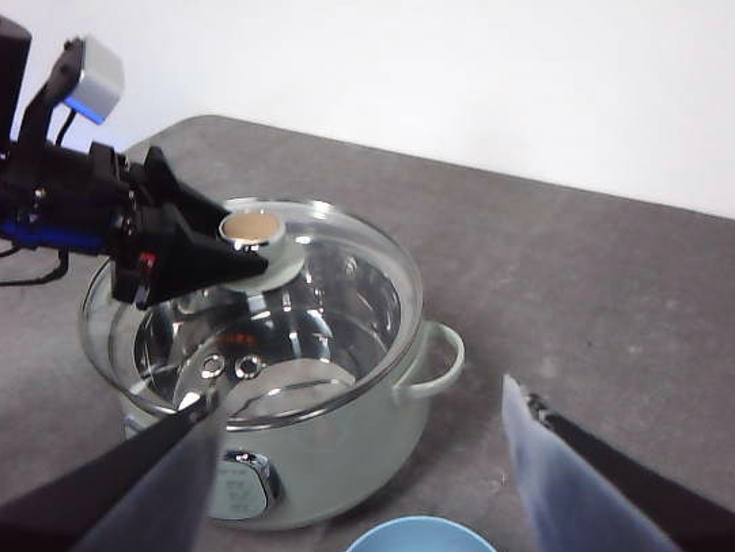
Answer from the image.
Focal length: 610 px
Which one is deeper in the image, the surface at (23, 535) or the lid located at (317, 290)?

The lid located at (317, 290)

Depth reading at the surface at (182, 335)? No need to be exact.

About 519 millimeters

In terms of distance from the camera, does the surface at (692, 94) exceed the surface at (618, 182)? Yes or no?

No

How far away from the viewer does the surface at (633, 316) sit? No need to be exact.

About 624 millimeters

Distance of the surface at (351, 486) from the lens? No need to be exact.

About 433 millimeters

Camera-to-surface at (564, 365) range? No need to be exact.

About 579 millimeters

I'm wondering how far the surface at (618, 182) is from the lid located at (317, 290). No need to be exact.

About 467 millimeters

